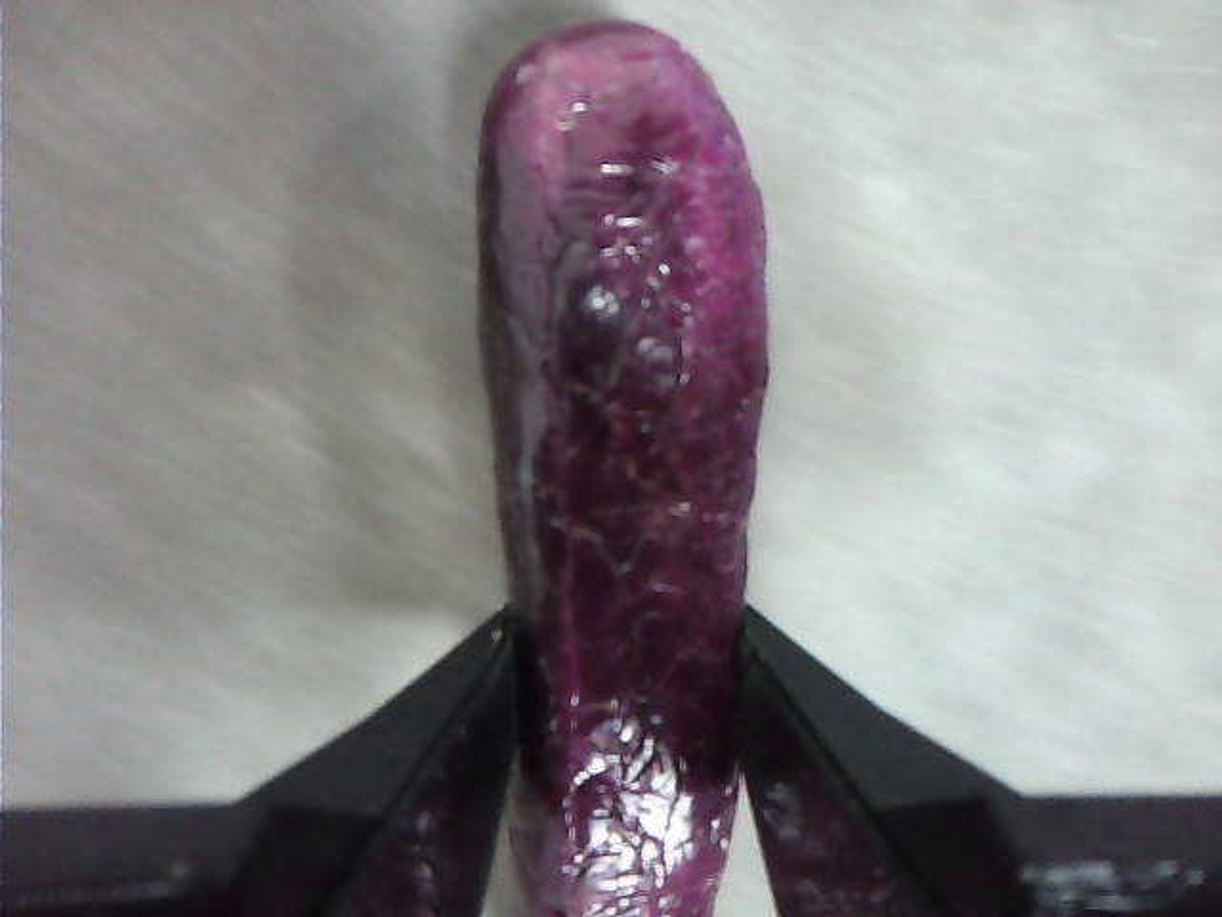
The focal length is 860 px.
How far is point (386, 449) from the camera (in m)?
0.15
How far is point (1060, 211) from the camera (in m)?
0.16
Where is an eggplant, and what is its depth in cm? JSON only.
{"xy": [621, 423], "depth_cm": 10.4}
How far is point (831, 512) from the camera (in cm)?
15.8
